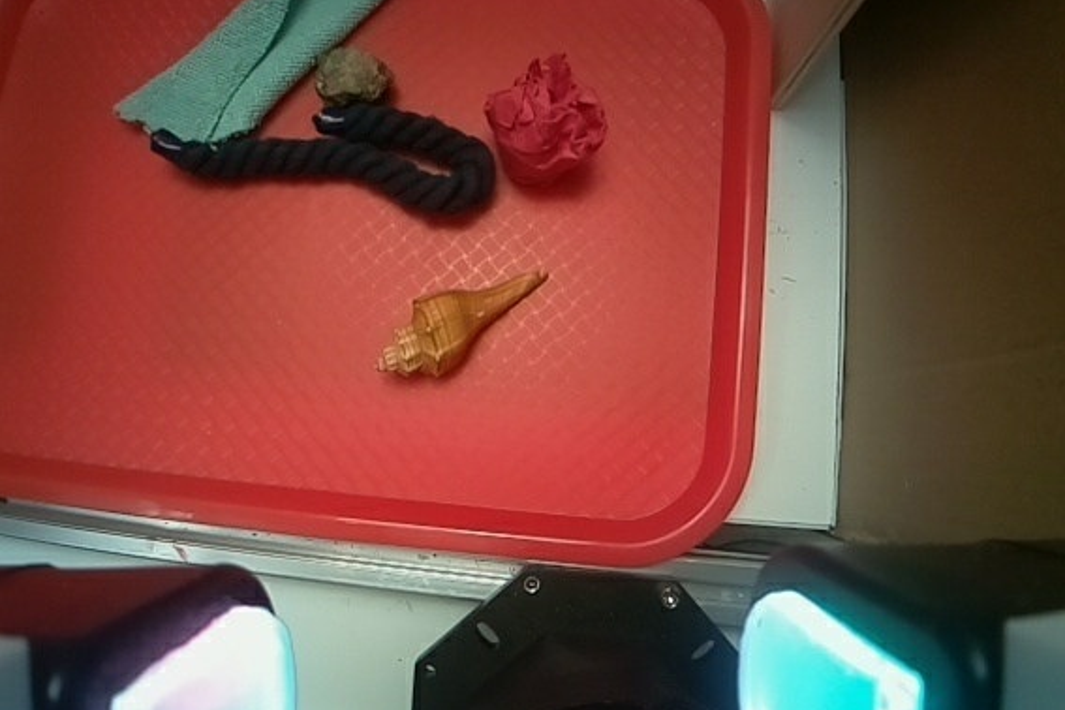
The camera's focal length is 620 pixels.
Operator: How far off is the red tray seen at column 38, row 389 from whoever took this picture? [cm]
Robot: around 29.9 cm
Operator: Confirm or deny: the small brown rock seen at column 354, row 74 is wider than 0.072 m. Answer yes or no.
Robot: no
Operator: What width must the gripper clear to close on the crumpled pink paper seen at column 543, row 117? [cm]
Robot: around 4.5 cm
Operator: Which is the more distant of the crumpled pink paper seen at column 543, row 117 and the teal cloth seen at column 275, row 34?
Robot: the teal cloth
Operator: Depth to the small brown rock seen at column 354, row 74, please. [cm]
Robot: around 28.3 cm
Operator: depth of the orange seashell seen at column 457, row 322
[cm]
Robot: around 27.3 cm
